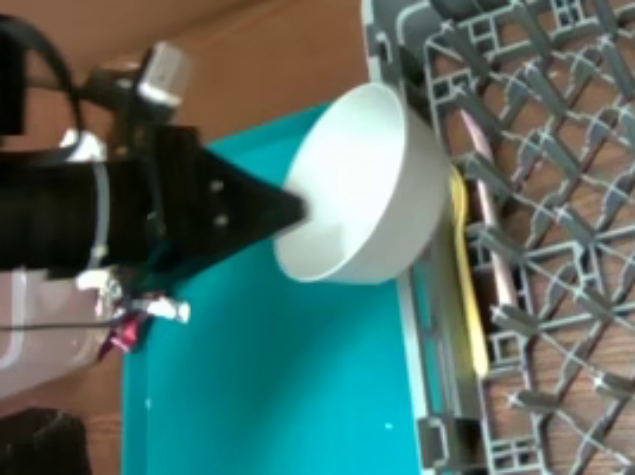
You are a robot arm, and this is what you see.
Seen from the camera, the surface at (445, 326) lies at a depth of 52.0 cm.
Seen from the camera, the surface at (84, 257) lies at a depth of 41.2 cm.
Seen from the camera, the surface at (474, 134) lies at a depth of 56.8 cm.
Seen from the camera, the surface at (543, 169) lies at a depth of 56.2 cm.
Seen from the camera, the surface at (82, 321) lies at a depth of 75.7 cm.
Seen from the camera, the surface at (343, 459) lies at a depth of 60.2 cm.
